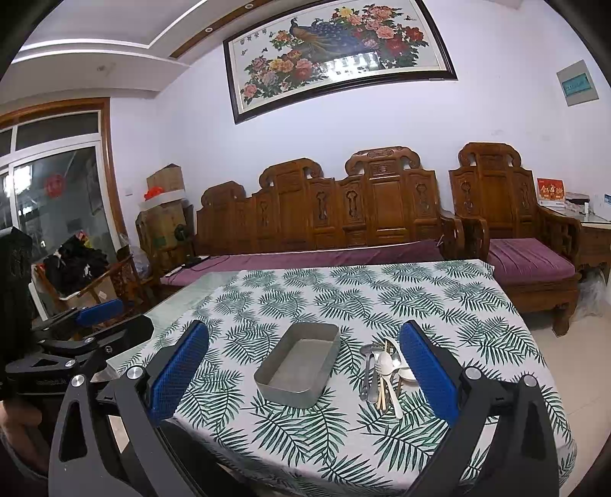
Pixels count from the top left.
Compare the depth of point (263, 210) and point (383, 219). Which is farther?
point (263, 210)
At what distance from the camera does point (123, 169) appear? A rough figure will do. Don't use digits.
one hundred eighty-one centimetres
i need the depth for point (288, 224)
A rough figure will do. Don't use digits.
one hundred seventy-seven centimetres
I want to know how far point (288, 224) is from point (183, 129). A rough figure will do. Don't use digits.
one hundred sixty-one centimetres
I'd like to know the distance between point (383, 219) and point (263, 210). A rough figure will do. Don't use digits.
ninety-four centimetres
What distance separates point (123, 169) from point (447, 121)? A rough figure will do. Don't use digits.
two hundred ninety-five centimetres
Tell me how far into the scene point (183, 129) sits, measured from the camera. A rough figure will do. Don't use digits.
one hundred ninety-seven centimetres
Tell me the distance from the camera to point (447, 121). A rough figure will do. Don't use digits.
one hundred eighteen centimetres
